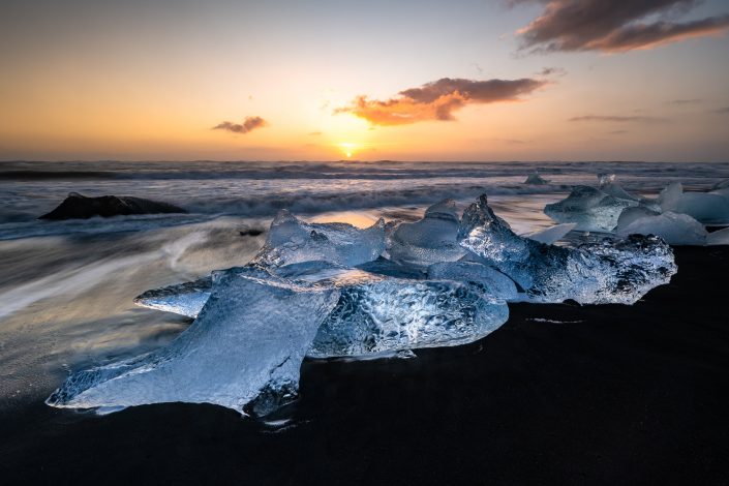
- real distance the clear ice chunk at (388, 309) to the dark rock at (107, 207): 4.08 m
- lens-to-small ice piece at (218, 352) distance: 1.21 m
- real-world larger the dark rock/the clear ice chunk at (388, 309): the dark rock
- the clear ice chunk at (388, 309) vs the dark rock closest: the clear ice chunk
